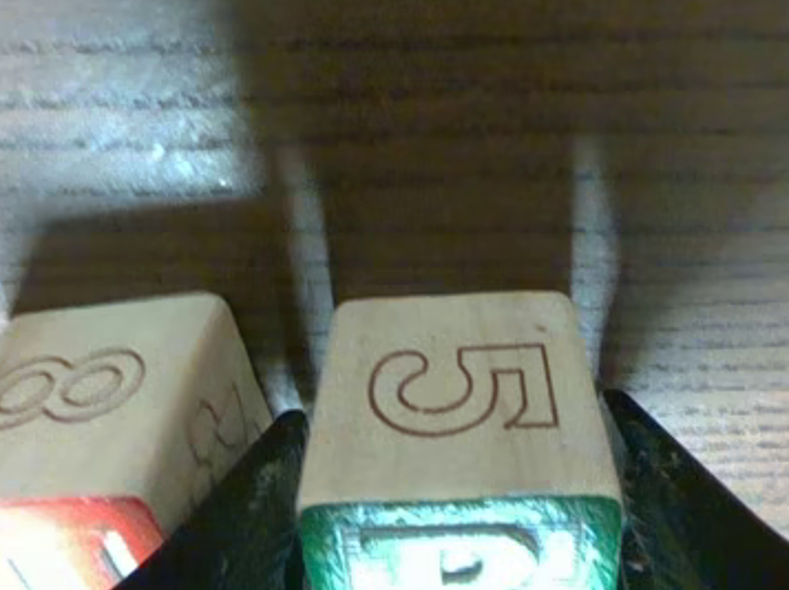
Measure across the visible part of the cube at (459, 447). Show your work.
Real span: about 3.1 cm
Edge pixels: (308, 447), (608, 447)
Span in pixels = 608 - 308 = 300 px
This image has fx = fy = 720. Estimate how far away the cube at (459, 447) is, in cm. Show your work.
Distance from the camera = focal length * real span / span in pixels = 720 * 3.1 / 300 = 7.4 cm
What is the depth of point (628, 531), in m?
0.074
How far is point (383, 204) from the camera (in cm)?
8.4
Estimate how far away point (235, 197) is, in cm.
8.3
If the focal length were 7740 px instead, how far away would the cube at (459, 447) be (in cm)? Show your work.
Distance from the camera = focal length * real span / span in pixels = 7740 * 3.1 / 300 = 80.0 cm
